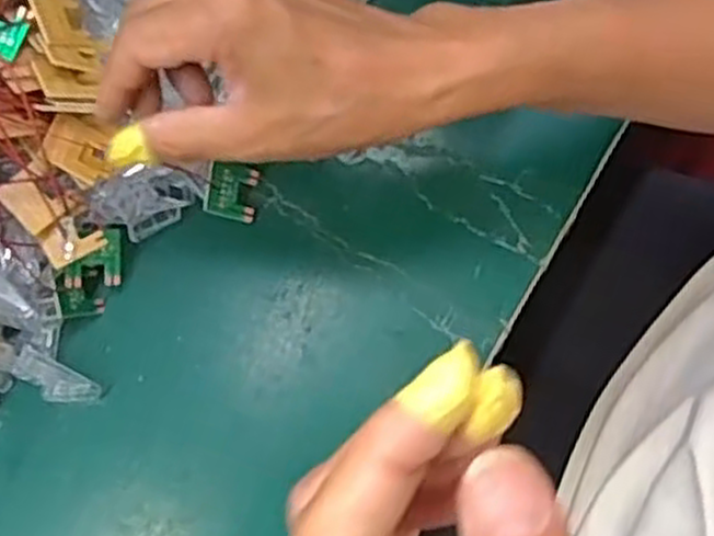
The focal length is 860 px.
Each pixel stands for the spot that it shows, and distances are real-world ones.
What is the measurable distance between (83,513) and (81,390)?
0.054 metres

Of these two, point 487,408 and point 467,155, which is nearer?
point 487,408

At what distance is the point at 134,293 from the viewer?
15.22 inches

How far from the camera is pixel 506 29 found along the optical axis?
32.4 centimetres

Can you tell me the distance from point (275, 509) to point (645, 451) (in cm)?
20.1

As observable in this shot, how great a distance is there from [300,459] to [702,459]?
18.6 cm

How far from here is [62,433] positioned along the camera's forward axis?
369mm

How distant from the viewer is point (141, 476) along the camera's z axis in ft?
1.204

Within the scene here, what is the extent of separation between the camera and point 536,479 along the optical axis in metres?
0.157

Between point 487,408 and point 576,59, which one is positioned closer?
point 487,408

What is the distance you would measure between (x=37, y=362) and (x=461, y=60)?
0.699 ft

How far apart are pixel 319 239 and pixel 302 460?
102mm

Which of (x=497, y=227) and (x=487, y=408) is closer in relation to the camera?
(x=487, y=408)

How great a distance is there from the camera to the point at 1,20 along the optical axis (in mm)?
350

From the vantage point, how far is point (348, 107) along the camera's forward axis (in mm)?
307

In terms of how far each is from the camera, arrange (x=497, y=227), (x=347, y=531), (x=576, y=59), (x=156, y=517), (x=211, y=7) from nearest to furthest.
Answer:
(x=347, y=531)
(x=211, y=7)
(x=576, y=59)
(x=156, y=517)
(x=497, y=227)

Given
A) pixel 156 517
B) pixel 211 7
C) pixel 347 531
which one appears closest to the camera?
pixel 347 531

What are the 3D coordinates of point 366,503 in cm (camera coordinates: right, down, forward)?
(0.1, 4.3, 15.6)

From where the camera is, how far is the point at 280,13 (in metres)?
0.294

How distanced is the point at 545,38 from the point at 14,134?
210mm

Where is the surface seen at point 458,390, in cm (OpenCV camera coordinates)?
(1.8, 2.3, 15.9)

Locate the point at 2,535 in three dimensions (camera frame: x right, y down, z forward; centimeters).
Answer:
(-15.4, 11.6, 35.6)

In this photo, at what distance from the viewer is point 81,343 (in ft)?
1.242
